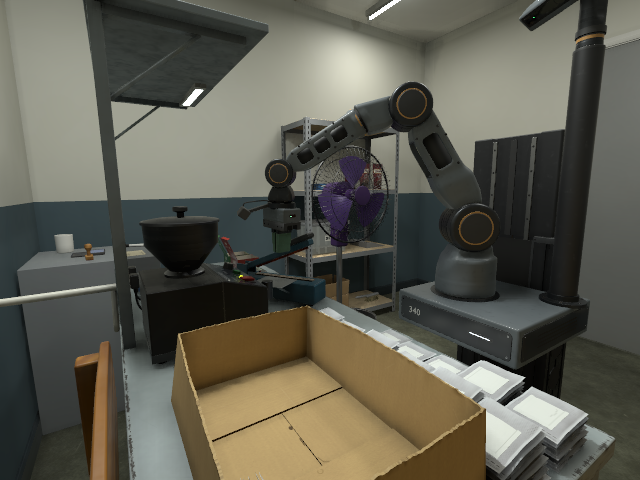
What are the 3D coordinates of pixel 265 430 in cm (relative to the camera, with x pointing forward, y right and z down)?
(49.4, -8.2, 28.5)

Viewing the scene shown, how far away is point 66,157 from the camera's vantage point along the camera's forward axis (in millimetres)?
1948

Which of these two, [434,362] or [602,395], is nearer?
[434,362]

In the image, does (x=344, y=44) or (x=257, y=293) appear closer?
(x=257, y=293)

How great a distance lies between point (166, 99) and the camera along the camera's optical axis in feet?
4.483

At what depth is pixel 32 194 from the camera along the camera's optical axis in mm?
1888

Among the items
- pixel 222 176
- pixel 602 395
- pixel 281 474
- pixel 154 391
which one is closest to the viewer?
pixel 281 474

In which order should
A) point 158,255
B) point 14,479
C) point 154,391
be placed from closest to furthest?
point 154,391 < point 158,255 < point 14,479

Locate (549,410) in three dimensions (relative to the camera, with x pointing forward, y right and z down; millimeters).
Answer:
(465, 323, 240)

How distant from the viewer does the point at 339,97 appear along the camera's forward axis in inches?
113.70

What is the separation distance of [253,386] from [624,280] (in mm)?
2674

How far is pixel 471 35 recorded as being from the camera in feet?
9.619

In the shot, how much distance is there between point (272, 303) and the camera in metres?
1.051

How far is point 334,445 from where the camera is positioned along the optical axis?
46.4 centimetres

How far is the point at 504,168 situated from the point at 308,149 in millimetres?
533

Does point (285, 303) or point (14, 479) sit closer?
point (285, 303)

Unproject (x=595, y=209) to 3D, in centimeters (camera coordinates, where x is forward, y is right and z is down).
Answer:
(229.4, 191.2, -21.2)

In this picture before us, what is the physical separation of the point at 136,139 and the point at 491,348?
2.283m

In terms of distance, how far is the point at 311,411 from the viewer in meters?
0.535

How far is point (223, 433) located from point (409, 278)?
3370 millimetres

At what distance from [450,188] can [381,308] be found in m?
2.287

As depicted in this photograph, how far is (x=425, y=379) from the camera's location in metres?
0.444

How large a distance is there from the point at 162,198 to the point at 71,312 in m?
0.956
